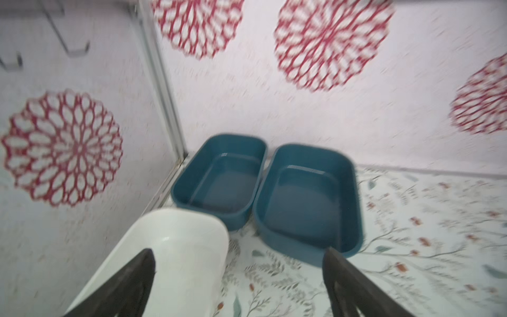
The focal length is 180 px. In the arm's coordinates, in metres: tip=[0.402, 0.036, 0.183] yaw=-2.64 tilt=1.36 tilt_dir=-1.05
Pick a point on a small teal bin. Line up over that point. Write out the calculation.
Small teal bin: pixel (307, 209)
Where the gripper would land: below the image
Offset right in the image: about 0.117 m
Offset up in the image: about 0.172 m
Image right, in the arm's axes = (cos(yaw), sin(yaw)) = (cos(-2.64), sin(-2.64)) = (-0.877, -0.481)
Image up, in the arm's axes = (-sin(yaw), cos(yaw)) = (0.481, -0.877)
Move = offset right * image right + offset up * image up = 0.117 * (-0.877, -0.481) + 0.172 * (0.481, -0.877) = (-0.020, -0.207) m
Goal = tip + move = (0.402, 0.036) + (-0.020, -0.207) = (0.382, -0.171) m
Distance to move = sqrt((-0.020)^2 + (-0.207)^2) = 0.208 m
Lined up to begin with (within 0.02 m)? 0.208 >= 0.02, so no
